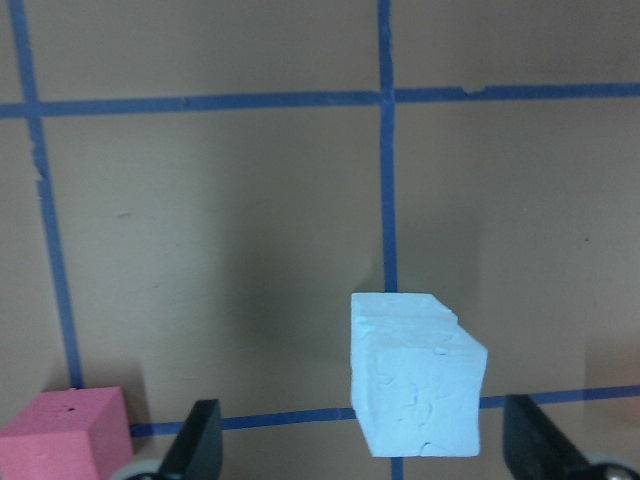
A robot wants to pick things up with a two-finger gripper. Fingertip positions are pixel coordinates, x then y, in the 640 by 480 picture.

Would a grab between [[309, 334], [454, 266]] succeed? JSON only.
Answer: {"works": false, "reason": "slips"}

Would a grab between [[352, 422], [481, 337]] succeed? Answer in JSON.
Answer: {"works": true}

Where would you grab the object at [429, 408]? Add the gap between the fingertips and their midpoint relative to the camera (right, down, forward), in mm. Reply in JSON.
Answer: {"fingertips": [[342, 402], [483, 337]], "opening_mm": 90, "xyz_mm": [52, 74, 269]}

